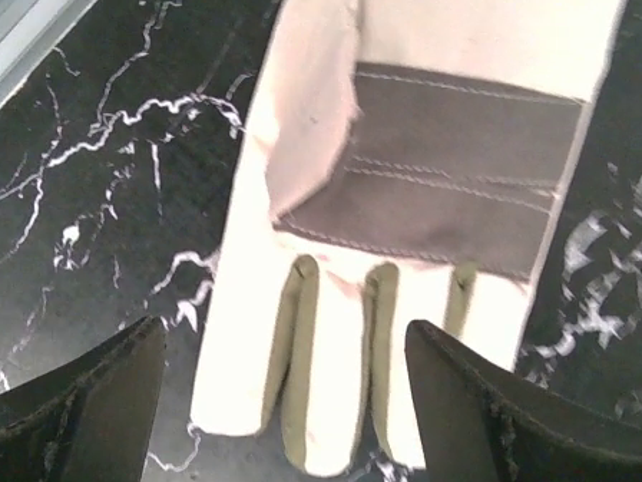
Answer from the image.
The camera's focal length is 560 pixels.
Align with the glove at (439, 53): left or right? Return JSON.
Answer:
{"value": "right"}
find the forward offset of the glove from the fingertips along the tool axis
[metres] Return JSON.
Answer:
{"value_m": 0.119}
